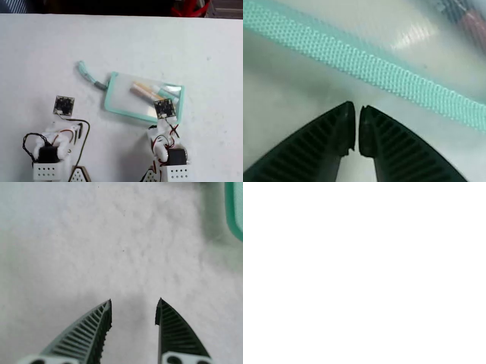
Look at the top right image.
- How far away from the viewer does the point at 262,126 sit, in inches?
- 6.1 in
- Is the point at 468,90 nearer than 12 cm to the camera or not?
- no
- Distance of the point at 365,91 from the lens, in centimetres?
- 15.8 cm
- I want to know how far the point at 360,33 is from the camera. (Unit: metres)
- 0.155 m
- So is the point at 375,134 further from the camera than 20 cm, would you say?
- no
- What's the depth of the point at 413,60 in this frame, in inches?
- 6.3 in
